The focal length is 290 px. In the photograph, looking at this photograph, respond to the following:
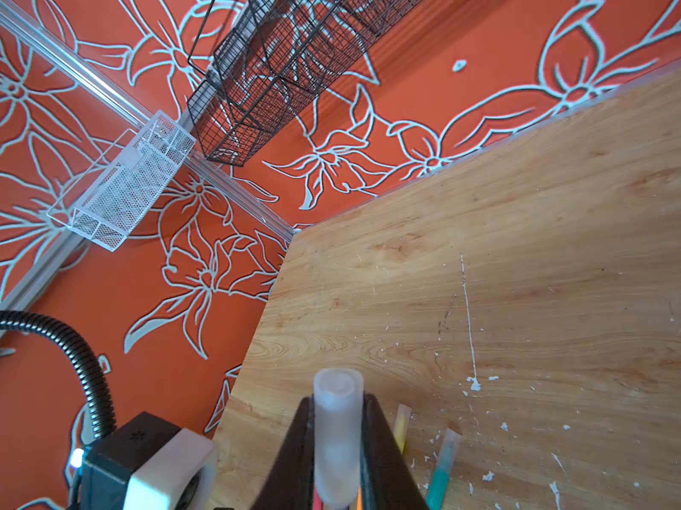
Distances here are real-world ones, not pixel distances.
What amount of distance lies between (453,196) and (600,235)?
0.217 metres

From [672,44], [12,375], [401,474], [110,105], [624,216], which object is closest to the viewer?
[401,474]

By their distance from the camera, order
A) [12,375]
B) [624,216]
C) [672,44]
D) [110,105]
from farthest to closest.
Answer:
[110,105]
[12,375]
[672,44]
[624,216]

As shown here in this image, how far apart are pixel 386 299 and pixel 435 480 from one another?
0.777 feet

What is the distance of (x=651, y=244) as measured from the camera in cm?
27.6

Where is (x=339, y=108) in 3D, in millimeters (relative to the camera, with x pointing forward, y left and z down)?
(550, 3, -266)

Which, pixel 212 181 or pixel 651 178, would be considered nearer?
pixel 651 178

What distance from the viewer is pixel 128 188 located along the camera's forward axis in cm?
51.2

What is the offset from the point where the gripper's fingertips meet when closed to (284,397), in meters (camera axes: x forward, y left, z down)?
(0.438, 0.105, 0.196)

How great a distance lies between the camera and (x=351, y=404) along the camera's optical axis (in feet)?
0.296

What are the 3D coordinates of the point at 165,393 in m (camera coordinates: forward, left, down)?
(0.627, 0.382, 0.281)

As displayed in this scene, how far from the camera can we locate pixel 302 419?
8.3cm

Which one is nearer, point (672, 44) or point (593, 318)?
point (593, 318)

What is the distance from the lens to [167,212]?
701 millimetres

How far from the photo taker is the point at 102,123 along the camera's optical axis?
63.8 centimetres

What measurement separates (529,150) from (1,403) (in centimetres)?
92.3

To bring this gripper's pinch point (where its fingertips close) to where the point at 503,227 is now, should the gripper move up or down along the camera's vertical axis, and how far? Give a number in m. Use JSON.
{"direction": "up", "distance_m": 0.085}

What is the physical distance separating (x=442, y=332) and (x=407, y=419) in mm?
109

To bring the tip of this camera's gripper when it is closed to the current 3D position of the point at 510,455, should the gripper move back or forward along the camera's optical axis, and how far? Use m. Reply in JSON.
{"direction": "forward", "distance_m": 0.174}

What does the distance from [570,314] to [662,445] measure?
10.9 centimetres

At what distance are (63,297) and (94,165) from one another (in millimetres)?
265

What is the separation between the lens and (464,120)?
0.501 m

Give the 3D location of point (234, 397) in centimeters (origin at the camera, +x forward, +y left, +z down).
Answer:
(65.3, 24.0, 30.0)

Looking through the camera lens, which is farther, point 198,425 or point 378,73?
point 198,425

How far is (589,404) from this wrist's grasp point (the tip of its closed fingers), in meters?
0.274

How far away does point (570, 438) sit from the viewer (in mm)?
249

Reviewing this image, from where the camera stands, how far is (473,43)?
16.17 inches
